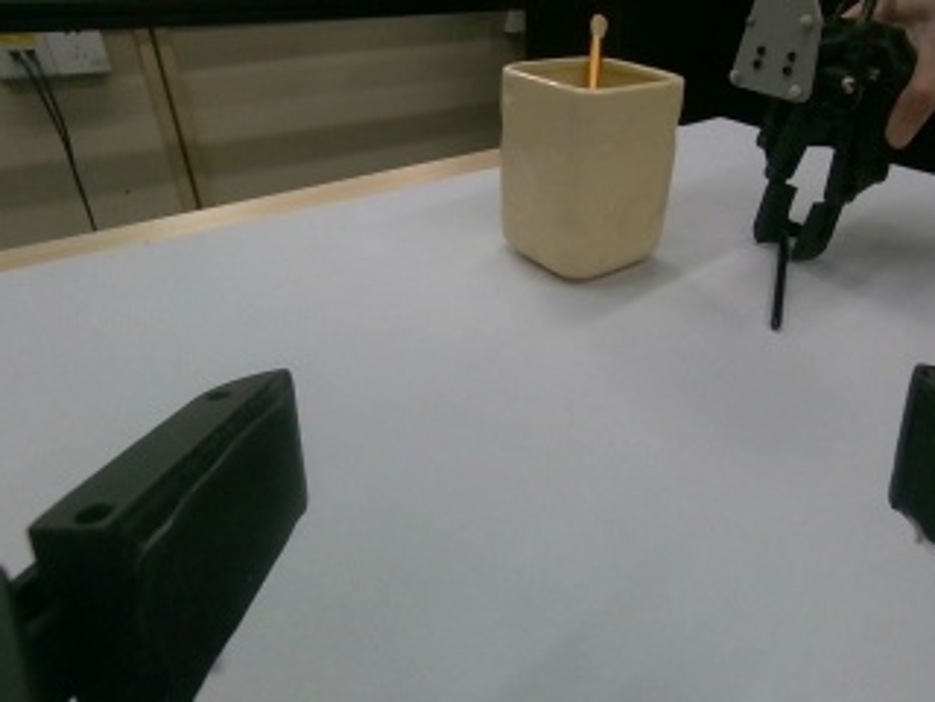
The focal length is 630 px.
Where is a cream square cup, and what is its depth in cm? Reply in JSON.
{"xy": [588, 138], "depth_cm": 32.3}
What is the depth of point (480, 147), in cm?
189.8
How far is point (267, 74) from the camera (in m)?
1.402
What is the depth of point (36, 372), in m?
0.283
